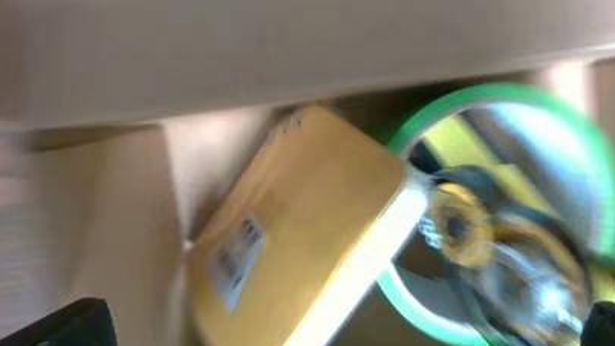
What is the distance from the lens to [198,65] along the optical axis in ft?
0.361

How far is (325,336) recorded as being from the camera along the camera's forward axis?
142 mm

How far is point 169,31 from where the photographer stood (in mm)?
110

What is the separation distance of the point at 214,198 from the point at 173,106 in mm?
103

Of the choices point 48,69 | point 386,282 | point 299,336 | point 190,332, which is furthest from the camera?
point 190,332

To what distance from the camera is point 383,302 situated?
0.219m

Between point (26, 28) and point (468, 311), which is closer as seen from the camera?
point (26, 28)

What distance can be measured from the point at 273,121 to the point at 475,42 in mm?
108

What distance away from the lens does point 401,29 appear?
11.2 cm

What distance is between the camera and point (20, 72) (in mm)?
107

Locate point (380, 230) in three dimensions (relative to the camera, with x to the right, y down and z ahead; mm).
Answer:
(21, 16, 140)

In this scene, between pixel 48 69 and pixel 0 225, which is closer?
pixel 48 69

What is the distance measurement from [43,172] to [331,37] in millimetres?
69

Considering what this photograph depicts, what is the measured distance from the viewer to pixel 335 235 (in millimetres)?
146

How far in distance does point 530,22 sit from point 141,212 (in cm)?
12.8

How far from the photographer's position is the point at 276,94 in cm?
11.1

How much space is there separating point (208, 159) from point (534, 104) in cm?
12.7

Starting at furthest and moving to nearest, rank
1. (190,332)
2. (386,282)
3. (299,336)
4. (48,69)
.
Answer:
(190,332)
(386,282)
(299,336)
(48,69)

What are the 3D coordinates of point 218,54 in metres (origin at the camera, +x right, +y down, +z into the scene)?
(-0.020, -0.026, 0.110)

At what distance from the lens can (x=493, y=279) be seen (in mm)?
158

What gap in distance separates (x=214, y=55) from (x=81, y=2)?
0.099 ft

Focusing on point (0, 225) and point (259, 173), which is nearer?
point (259, 173)

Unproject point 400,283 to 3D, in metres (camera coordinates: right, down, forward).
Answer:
(0.031, 0.036, 0.164)
